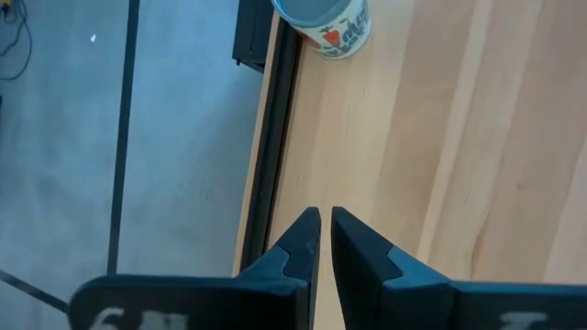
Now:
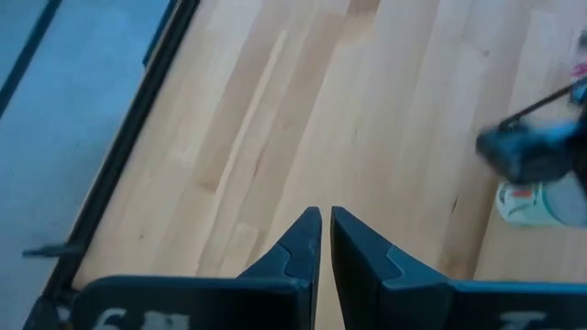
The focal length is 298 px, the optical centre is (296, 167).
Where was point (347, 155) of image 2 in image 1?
out of view
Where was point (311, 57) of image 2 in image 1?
[568, 25]
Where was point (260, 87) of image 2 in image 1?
[456, 113]
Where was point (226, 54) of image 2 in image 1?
[379, 62]
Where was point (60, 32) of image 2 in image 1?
[149, 32]
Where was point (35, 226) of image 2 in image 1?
[181, 223]
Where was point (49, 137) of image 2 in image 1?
[169, 141]
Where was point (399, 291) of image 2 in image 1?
on the gripper
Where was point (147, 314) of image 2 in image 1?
on the gripper
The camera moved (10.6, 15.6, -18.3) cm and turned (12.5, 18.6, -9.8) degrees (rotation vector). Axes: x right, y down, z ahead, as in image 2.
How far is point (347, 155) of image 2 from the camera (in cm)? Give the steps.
Match in image 1: out of view, so can't triangulate
Depth ≈ 44.2 cm
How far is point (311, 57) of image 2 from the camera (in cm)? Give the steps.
Match in image 1: (568, 25)
Lens distortion: small
With the camera's turn undone = (568, 25) rotated by (-12.5, -18.6, 9.8) degrees = (428, 146)
Disparity in x = 428 - 311 = 117 px
Pixels from centre = 428 - 296 = 132 px
Depth = (focal length · move right - pixels from centre · move ahead) / disparity = (298 · 10.6 - 132 · (-18.3)) / 117 = (3158.8 - (-2415.6)) / 117 = 5574.4 / 117 = 47.6 cm
